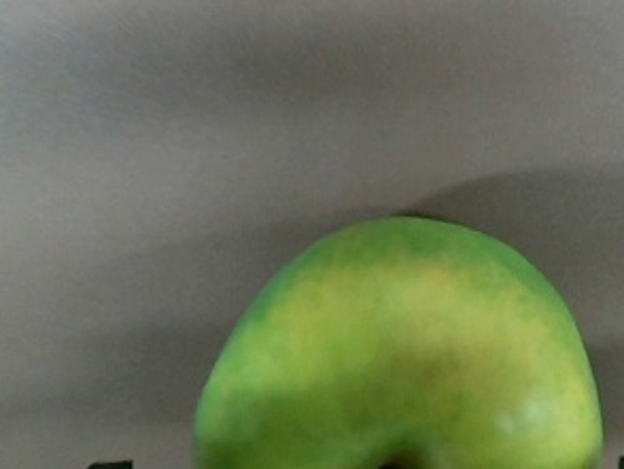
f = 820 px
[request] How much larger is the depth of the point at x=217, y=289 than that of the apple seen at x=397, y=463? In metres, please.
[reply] 0.064 m
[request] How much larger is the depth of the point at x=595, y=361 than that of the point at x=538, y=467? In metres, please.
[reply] 0.056 m
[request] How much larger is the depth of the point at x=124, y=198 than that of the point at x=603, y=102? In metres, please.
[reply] 0.031 m
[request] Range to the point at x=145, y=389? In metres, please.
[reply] 0.220 m
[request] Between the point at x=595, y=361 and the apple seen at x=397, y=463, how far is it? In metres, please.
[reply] 0.074 m
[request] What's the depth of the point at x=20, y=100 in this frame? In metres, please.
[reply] 0.201 m
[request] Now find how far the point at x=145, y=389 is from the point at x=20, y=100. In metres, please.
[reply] 0.077 m
